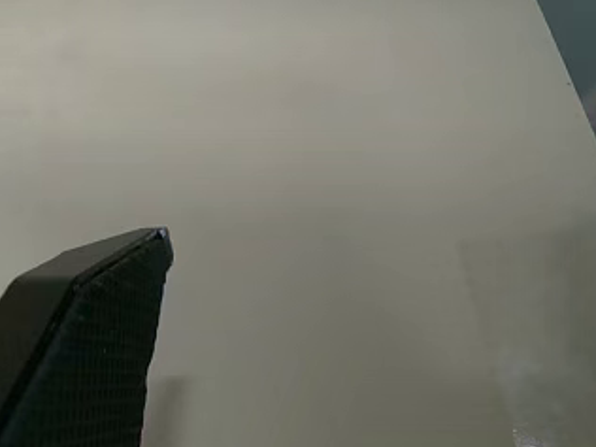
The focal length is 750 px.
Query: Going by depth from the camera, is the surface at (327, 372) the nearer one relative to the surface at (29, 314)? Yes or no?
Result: No.
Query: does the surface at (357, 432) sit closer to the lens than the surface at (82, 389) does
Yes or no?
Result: No.
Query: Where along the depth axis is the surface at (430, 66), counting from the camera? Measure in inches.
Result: 6.5 inches.
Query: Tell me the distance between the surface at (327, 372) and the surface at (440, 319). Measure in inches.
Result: 0.9 inches.
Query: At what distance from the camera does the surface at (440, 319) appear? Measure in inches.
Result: 5.0 inches.
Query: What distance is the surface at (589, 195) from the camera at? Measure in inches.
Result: 5.5 inches.
